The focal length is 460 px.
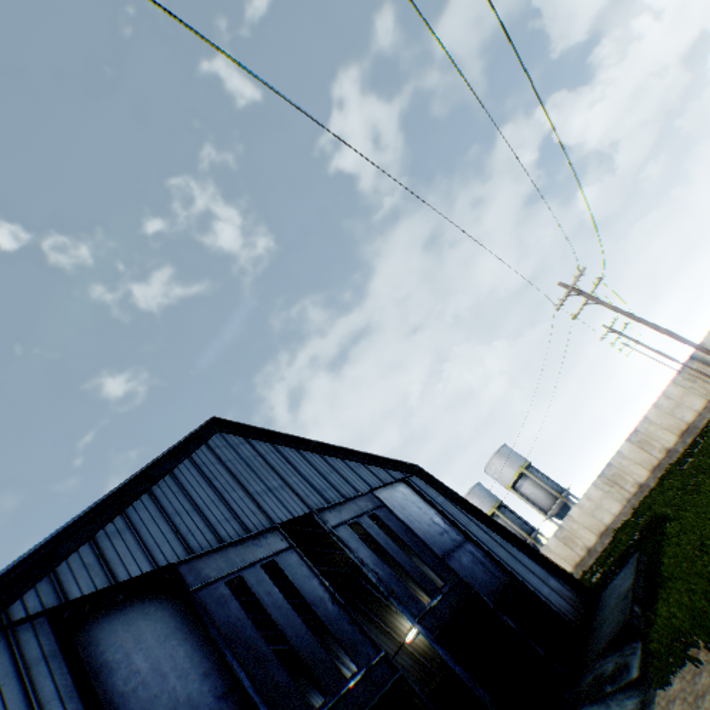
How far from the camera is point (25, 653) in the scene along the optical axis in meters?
9.66

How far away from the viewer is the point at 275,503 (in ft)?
61.2

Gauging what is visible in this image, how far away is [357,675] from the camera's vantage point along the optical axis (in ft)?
44.0

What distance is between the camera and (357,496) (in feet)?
72.4

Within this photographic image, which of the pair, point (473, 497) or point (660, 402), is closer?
point (660, 402)

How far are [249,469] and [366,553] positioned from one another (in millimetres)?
5968

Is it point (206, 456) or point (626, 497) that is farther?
point (626, 497)

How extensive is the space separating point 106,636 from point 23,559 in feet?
9.33

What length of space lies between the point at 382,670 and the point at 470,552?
10248mm

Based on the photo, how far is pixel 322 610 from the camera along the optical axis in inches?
586

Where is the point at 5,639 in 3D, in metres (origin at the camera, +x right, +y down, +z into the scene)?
(-7.72, 6.25, 9.68)

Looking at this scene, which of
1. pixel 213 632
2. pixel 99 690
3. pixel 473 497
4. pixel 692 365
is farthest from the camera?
pixel 473 497

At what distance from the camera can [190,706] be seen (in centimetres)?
1103

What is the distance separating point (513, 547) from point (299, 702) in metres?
17.3

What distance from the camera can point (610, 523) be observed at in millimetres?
42182

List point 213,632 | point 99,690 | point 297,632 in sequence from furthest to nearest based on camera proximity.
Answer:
point 297,632
point 213,632
point 99,690

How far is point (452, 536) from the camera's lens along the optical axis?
23585 mm

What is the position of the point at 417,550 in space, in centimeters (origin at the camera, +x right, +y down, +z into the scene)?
(263, 860, 2062)

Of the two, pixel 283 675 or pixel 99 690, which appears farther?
pixel 283 675

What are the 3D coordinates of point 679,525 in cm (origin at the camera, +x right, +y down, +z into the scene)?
(1459, 773, 2222)

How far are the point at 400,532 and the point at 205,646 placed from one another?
10683mm

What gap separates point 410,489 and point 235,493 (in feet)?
37.0

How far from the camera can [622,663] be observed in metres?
16.2
